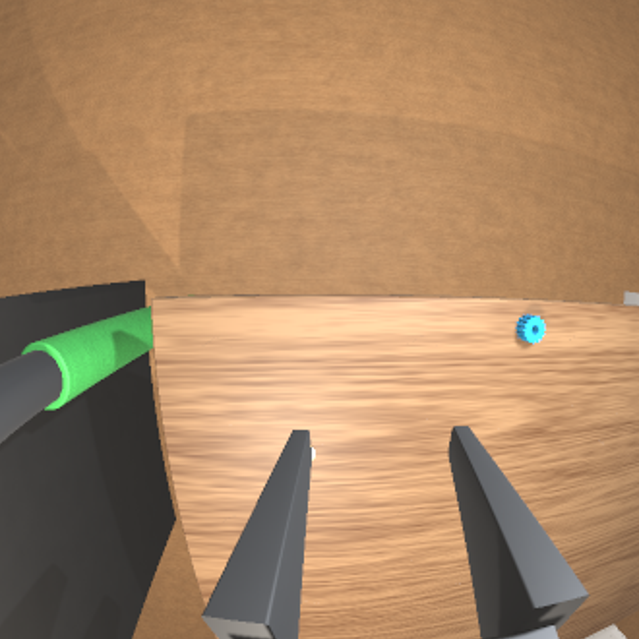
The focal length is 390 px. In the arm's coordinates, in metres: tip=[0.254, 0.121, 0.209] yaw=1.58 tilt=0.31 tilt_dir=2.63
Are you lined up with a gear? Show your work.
Gear: at (529, 328)
Spot straight below the gripper: (326, 333)
Offset right in the picture: about 0.256 m
Offset up in the picture: about 0.002 m
Picture right, in the arm's axes = (cos(yaw), sin(yaw)) = (cos(1.58), sin(1.58)) = (-0.009, 1.000)
Picture up, in the arm's axes = (-sin(yaw), cos(yaw)) = (-1.000, -0.009)
Move = offset right * picture right + offset up * picture up = 0.256 * (-0.009, 1.000) + 0.002 * (-1.000, -0.009) = (-0.004, 0.256) m
New position = tip + move = (0.254, 0.121) + (-0.004, 0.256) = (0.250, 0.377) m
Distance to move = sqrt((-0.004)^2 + 0.256^2) = 0.256 m
Lined up (within 0.02 m)? 0.256 >= 0.02, so no
